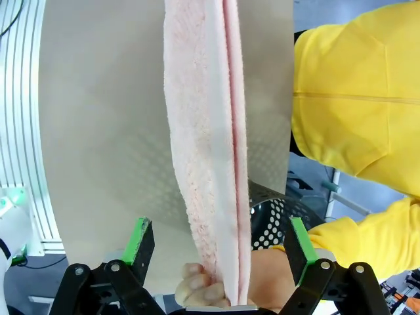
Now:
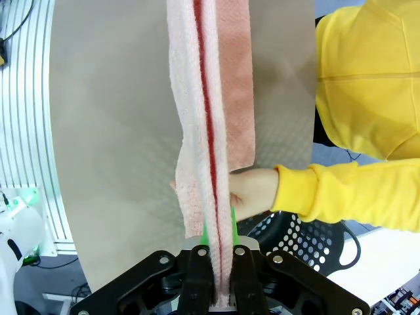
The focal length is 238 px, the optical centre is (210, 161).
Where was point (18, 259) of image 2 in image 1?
[7, 258]
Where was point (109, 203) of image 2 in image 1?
[96, 201]
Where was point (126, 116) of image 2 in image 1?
[112, 116]
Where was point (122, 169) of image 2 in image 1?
[108, 168]
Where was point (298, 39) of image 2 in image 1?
[277, 44]
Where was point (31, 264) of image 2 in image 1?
[19, 265]
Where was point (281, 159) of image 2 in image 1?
[260, 157]
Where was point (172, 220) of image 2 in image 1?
[156, 217]
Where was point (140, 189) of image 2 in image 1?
[126, 187]
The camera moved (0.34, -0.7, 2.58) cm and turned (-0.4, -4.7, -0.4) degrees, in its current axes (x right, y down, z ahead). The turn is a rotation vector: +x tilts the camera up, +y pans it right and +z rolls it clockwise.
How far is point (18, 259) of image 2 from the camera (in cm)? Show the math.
Same point in image 1: (7, 258)
Lens distortion: too large to triangulate
Estimated depth: about 41.4 cm
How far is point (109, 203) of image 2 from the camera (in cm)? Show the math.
Same point in image 1: (96, 201)
Lens distortion: too large to triangulate
Estimated depth: about 48.3 cm
